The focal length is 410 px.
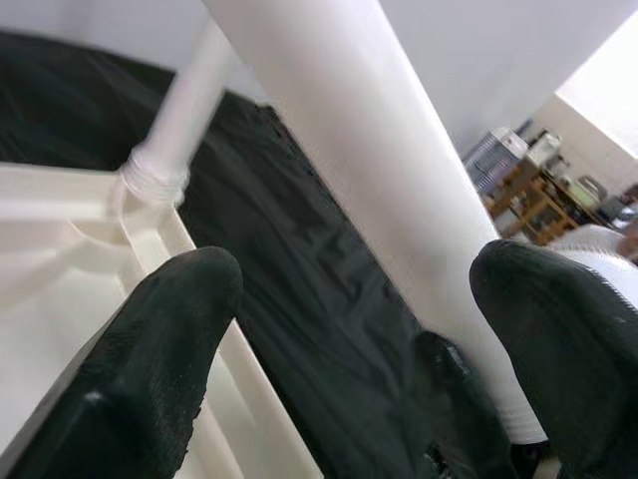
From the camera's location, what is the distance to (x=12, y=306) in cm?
23.2

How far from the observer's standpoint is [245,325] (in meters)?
0.334

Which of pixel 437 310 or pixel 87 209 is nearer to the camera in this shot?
pixel 437 310

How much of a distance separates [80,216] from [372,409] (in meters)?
0.286

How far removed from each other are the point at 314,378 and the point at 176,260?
284mm

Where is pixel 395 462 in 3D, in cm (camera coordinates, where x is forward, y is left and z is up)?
(33.5, -6.0, -18.8)

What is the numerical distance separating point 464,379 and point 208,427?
200mm

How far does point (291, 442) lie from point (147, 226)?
19.4 centimetres

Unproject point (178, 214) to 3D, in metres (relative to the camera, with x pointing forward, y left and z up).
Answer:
(0.363, 0.130, 0.021)

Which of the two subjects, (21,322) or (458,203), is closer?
(458,203)

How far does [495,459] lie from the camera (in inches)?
3.75

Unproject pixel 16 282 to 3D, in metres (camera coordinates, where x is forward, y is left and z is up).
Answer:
(0.238, 0.183, -0.027)

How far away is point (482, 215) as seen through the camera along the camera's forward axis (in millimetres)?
113

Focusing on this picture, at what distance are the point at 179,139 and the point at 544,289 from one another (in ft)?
0.957

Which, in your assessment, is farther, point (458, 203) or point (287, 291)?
point (287, 291)

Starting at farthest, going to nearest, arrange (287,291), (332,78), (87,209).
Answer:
(287,291)
(87,209)
(332,78)

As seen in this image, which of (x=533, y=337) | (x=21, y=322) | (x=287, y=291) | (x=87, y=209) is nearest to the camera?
(x=533, y=337)

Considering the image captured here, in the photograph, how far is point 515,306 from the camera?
7.9 cm

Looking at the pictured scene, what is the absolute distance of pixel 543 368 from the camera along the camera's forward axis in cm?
7.1

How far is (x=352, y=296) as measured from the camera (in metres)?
0.457

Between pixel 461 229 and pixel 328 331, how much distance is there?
1.001ft

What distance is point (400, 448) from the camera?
349mm

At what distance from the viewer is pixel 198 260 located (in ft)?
0.285
